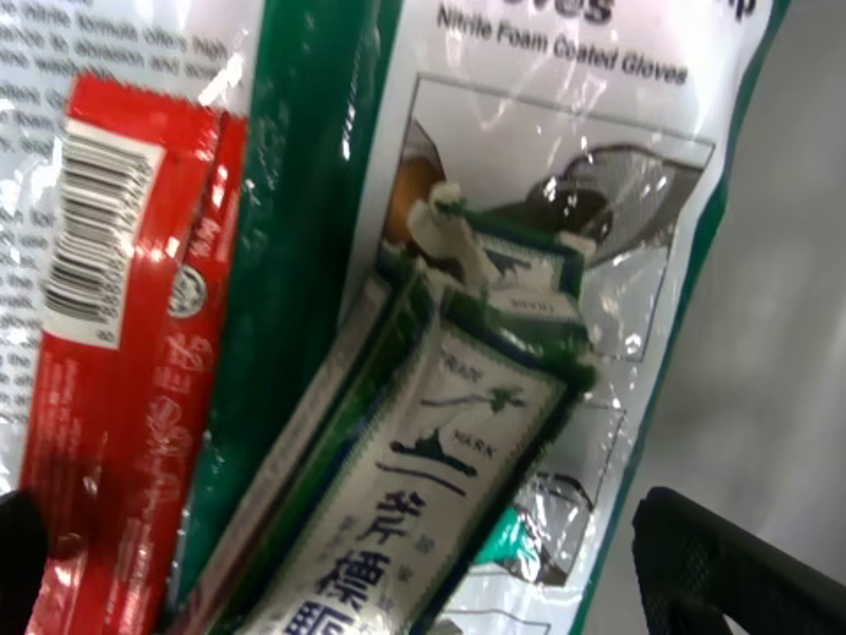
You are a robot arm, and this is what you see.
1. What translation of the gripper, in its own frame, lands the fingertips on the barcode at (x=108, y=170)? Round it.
Left by 3 centimetres, up by 5 centimetres, forward by 2 centimetres
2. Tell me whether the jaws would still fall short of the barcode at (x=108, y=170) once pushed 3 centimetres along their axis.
Nope
